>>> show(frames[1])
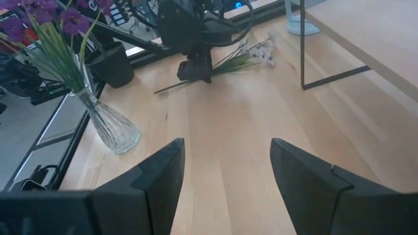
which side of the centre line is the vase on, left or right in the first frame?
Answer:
Left.
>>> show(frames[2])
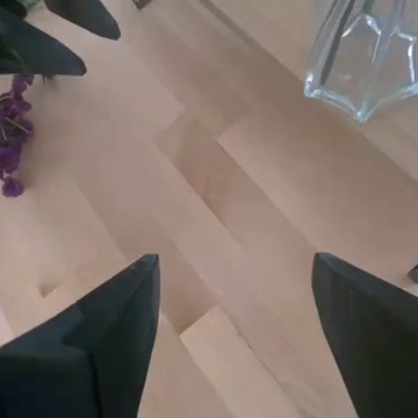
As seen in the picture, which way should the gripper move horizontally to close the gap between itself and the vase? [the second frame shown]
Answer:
Right.
